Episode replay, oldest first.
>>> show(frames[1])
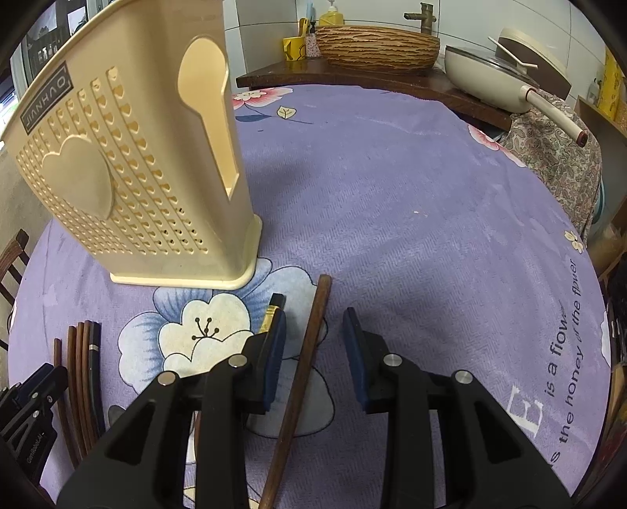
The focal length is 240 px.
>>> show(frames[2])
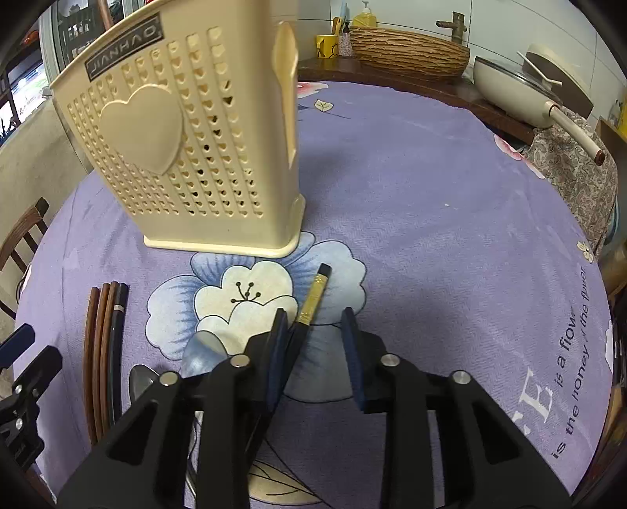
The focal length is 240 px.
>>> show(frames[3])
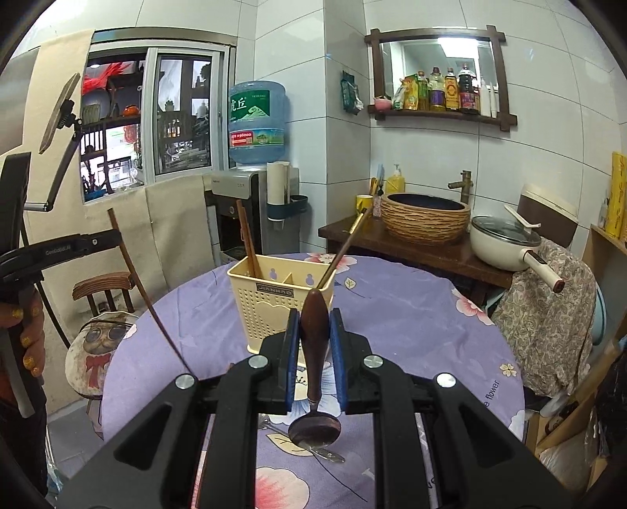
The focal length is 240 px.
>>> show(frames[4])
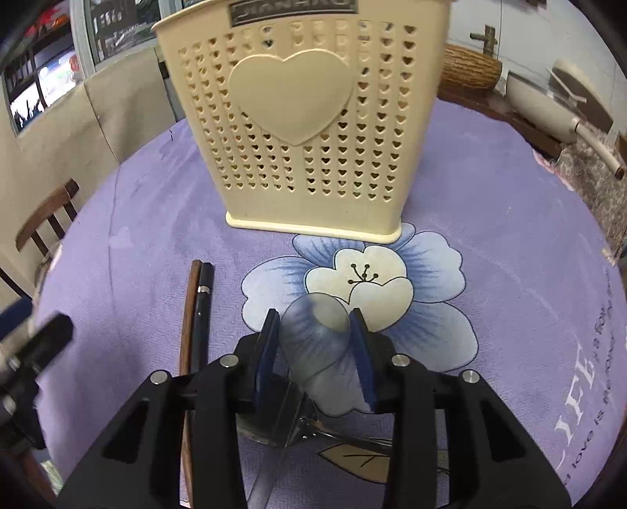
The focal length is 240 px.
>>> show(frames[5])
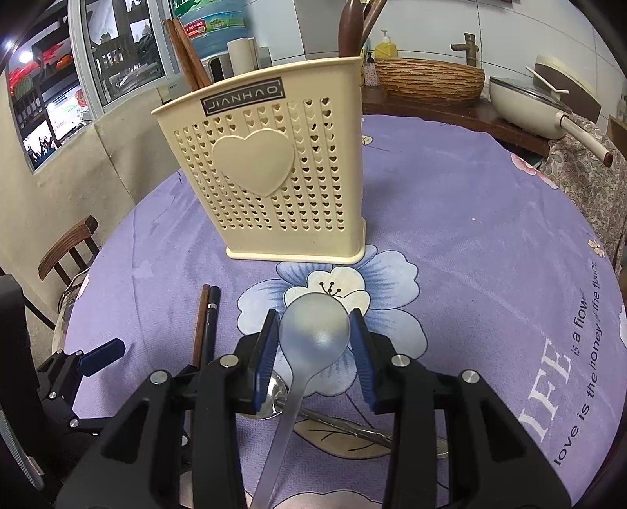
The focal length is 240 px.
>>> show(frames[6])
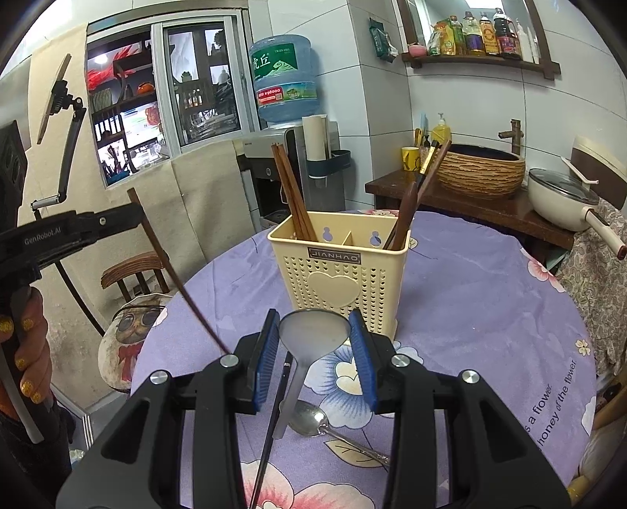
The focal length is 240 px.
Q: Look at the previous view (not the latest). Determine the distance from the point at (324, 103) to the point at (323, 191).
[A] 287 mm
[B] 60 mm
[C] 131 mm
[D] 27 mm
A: [B] 60 mm
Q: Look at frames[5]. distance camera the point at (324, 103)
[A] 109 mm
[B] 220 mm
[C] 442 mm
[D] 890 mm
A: [A] 109 mm
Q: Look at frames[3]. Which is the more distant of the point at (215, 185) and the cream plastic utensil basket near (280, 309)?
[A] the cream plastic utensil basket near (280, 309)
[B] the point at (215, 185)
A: [B] the point at (215, 185)
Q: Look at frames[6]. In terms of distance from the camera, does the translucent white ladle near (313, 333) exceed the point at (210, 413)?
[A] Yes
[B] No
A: [A] Yes
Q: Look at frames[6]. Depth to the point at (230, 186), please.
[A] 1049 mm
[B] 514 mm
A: [A] 1049 mm
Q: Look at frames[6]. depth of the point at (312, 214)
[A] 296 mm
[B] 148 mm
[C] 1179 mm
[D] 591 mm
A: [A] 296 mm
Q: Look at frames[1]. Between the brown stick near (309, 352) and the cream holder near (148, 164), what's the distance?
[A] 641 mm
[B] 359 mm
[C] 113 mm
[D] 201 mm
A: [C] 113 mm
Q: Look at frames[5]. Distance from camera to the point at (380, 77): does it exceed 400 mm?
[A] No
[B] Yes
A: [B] Yes
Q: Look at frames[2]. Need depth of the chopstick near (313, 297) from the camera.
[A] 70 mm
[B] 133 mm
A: [B] 133 mm
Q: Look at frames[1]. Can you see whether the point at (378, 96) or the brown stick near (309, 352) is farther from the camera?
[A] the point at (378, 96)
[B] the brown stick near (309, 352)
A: [A] the point at (378, 96)
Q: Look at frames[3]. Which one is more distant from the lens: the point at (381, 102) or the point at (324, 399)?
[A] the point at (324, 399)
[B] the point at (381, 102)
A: [B] the point at (381, 102)
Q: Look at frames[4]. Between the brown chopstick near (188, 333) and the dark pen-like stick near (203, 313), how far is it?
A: 16 mm
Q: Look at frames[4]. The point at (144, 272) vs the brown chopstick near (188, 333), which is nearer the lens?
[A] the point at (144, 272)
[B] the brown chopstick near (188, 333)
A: [B] the brown chopstick near (188, 333)
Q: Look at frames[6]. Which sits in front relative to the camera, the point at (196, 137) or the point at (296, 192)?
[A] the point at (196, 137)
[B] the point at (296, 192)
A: [B] the point at (296, 192)
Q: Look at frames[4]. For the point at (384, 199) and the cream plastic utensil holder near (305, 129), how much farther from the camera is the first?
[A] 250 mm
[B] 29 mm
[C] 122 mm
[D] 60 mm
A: [B] 29 mm
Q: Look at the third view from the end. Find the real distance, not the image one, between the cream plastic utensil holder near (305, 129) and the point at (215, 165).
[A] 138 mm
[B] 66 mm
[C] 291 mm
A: [B] 66 mm
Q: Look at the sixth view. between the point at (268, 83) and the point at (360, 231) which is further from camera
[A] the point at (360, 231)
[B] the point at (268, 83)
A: [B] the point at (268, 83)
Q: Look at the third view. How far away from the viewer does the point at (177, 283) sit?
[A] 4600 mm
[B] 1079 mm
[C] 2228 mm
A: [B] 1079 mm
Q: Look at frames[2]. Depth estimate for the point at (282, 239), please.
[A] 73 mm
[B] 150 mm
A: [B] 150 mm
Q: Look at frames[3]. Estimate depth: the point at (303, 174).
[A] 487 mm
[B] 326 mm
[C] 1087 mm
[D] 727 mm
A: [C] 1087 mm
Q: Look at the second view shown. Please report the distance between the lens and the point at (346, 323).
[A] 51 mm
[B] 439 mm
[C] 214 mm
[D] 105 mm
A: [D] 105 mm
